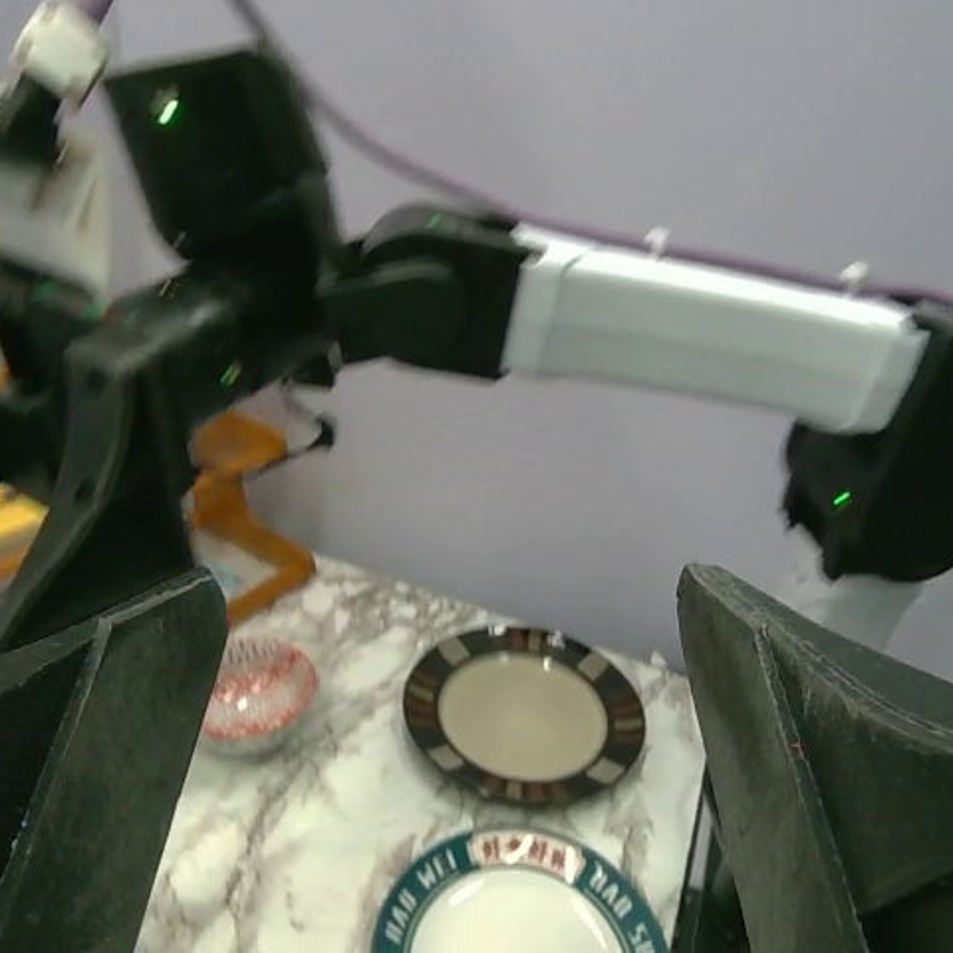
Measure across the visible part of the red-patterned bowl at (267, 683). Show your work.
Physical span ≈ 10.6 cm
Opposite edges: (245, 752), (280, 642)
Apparent span = √((280 - 245)² + (752 - 642)²) = 115 px
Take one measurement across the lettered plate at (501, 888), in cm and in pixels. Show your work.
Physical span ≈ 17.6 cm
Opposite edges: (392, 890), (636, 890)
Apparent span = 636 - 392 = 244 px
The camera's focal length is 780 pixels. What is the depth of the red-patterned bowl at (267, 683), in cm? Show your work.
Depth = focal length · physical span / apparent span = 780 · 10.6 / 115 = 71.9 cm
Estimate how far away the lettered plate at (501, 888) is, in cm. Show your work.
Depth = focal length · physical span / apparent span = 780 · 17.6 / 244 = 56.3 cm
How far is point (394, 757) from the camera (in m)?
0.682
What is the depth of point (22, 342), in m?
0.253
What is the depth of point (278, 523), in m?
1.004
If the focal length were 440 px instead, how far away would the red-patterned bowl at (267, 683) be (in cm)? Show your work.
Depth = focal length · physical span / apparent span = 440 · 10.6 / 115 = 40.6 cm
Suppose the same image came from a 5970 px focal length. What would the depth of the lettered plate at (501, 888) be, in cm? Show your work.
Depth = focal length · physical span / apparent span = 5970 · 17.6 / 244 = 430.6 cm
